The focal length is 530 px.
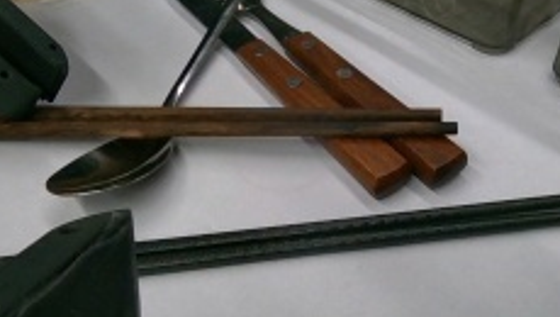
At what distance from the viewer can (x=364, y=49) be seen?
0.233 meters

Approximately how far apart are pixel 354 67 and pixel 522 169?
0.075 m

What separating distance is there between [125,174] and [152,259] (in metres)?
0.033

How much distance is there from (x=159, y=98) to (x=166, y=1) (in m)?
0.080

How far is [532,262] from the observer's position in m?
0.149

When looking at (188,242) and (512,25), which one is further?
(512,25)

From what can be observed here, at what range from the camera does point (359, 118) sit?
0.183m

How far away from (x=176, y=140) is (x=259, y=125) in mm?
35

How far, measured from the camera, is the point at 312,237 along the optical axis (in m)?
0.165

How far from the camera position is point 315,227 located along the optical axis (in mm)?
167

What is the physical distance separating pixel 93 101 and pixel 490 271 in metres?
0.174

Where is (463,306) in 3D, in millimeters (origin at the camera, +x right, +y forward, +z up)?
(52, 144, -42)

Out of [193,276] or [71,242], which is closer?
[71,242]

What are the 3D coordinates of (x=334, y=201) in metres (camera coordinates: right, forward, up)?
(0.019, 0.176, -0.014)

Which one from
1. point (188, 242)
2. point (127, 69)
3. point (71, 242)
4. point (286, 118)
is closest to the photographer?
point (71, 242)

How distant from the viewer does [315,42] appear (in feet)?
0.736

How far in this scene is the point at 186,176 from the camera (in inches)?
7.68

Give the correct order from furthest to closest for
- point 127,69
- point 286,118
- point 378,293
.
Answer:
1. point 127,69
2. point 286,118
3. point 378,293

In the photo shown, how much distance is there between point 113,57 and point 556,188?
0.198 metres

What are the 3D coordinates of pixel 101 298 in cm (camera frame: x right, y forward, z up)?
(-2.4, 7.3, -1.9)

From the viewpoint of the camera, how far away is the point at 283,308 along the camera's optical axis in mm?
152

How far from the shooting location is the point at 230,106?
8.61 inches

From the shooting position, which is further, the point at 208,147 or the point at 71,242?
the point at 208,147
